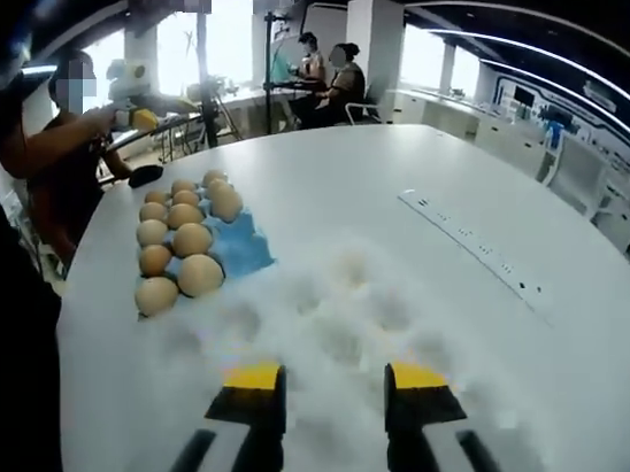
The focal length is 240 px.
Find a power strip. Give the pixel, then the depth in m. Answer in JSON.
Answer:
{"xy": [470, 246], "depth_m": 0.277}

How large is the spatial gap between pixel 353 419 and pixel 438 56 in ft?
19.718

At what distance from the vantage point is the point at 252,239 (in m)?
0.242

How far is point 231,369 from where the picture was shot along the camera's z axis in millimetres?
137

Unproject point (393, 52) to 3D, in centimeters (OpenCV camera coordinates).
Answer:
(131.5, -337.7, 327.5)

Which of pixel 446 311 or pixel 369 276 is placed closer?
pixel 446 311

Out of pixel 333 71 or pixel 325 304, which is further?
pixel 333 71

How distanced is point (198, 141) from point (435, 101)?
2.760 metres

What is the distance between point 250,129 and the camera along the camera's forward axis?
2.489m

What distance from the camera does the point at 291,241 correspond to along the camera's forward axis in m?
0.287

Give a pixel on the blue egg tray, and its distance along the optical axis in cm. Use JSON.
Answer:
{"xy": [244, 248], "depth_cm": 24.1}

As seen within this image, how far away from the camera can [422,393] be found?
0.227 feet

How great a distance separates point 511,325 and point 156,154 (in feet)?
14.092

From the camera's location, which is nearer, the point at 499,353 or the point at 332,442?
the point at 332,442

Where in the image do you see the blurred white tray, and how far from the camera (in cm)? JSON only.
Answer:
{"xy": [344, 308], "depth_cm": 17.6}

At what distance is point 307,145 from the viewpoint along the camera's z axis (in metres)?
0.575

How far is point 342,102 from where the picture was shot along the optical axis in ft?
6.191

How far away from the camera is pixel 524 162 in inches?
61.20

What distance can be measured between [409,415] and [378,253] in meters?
0.171

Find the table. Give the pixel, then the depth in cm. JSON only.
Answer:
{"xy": [332, 187], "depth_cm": 39.3}

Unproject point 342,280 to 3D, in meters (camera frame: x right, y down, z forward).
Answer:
(0.022, 0.037, 0.197)
